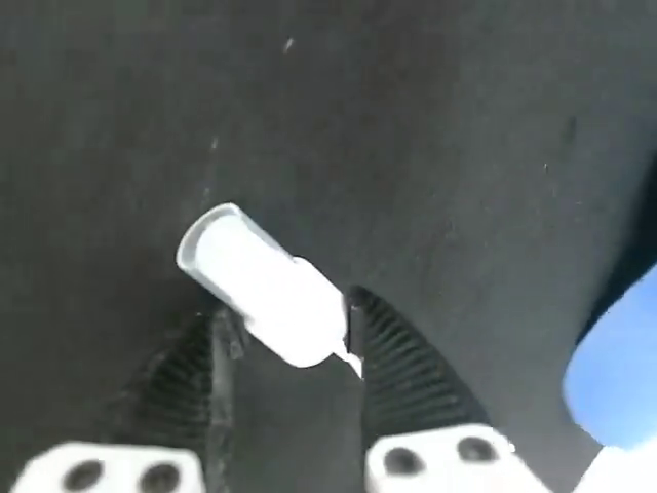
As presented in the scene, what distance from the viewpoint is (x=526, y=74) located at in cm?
14.0

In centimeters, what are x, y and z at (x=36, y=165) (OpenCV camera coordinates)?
(-5.3, -1.4, 8.7)

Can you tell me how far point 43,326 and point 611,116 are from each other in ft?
0.62

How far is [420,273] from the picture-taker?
150mm

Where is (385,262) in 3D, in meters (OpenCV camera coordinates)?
(0.019, 0.007, 0.141)

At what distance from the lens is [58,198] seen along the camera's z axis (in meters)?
0.09

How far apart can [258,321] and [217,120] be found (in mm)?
50

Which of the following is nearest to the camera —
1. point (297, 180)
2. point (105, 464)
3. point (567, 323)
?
point (105, 464)

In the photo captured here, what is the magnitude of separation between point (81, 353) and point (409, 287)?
0.09m

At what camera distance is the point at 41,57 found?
0.08 m

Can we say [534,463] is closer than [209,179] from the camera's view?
No

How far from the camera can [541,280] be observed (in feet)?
0.61

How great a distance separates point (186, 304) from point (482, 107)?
9.9 centimetres

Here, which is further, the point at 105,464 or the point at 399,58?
the point at 399,58

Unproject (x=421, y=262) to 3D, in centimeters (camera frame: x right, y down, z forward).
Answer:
(3.2, 0.7, 14.9)

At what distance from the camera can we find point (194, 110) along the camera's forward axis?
0.315ft

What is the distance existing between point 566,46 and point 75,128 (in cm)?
13.9

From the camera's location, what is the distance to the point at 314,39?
103 mm

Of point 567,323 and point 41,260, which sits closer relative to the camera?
point 41,260

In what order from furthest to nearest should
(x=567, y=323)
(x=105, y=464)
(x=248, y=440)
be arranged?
(x=567, y=323), (x=248, y=440), (x=105, y=464)

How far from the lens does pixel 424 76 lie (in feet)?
0.40

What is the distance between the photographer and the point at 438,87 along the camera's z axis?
0.12 m

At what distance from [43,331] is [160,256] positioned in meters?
0.03
